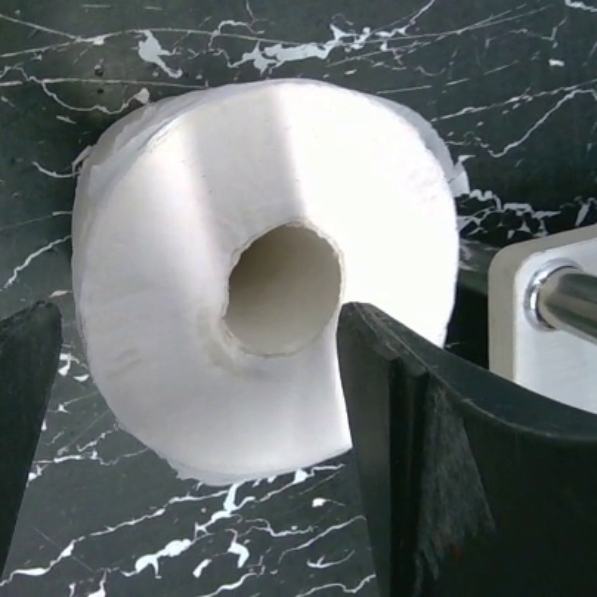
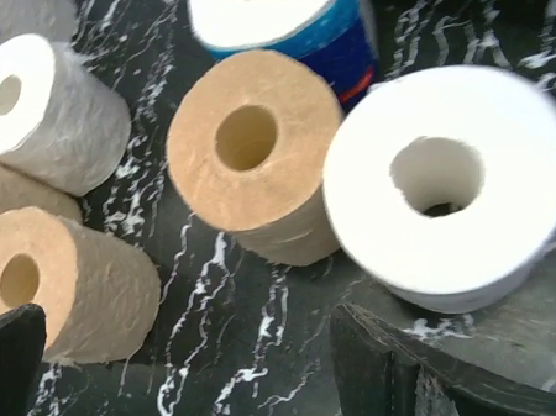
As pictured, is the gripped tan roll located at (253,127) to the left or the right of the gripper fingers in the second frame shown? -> right
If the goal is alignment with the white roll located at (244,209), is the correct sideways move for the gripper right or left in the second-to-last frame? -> right
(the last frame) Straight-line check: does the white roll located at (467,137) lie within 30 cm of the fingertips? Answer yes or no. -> yes
